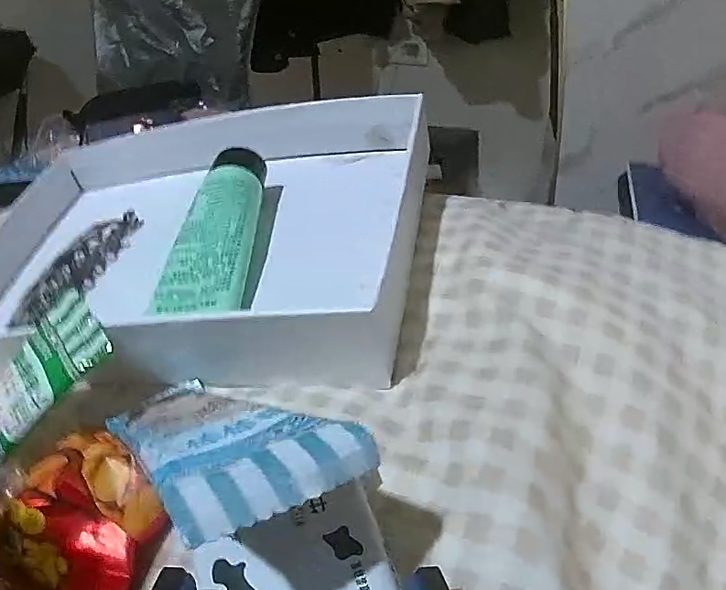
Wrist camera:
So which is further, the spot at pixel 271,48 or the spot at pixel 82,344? the spot at pixel 271,48
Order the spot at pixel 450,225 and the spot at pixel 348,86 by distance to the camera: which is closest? the spot at pixel 450,225
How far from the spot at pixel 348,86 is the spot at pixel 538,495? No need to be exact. around 1837 millimetres
